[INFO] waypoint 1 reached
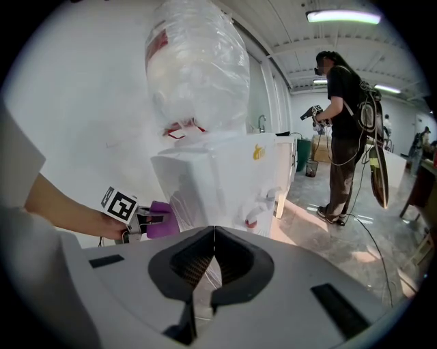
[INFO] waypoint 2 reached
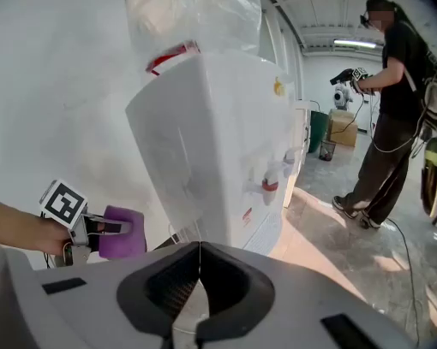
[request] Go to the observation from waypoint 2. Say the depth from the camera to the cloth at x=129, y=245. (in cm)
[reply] 23.2 cm.
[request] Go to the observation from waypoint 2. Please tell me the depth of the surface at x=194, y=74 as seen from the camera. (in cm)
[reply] 8.8 cm.
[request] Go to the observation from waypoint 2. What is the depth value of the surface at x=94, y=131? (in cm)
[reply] 34.3 cm.
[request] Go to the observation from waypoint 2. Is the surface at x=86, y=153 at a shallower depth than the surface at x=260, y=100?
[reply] No.
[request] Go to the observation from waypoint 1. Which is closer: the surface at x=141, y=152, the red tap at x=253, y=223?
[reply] The red tap at x=253, y=223.
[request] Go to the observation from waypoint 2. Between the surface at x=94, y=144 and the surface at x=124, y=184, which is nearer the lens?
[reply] The surface at x=94, y=144.
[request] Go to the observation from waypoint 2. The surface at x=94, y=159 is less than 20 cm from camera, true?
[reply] No.
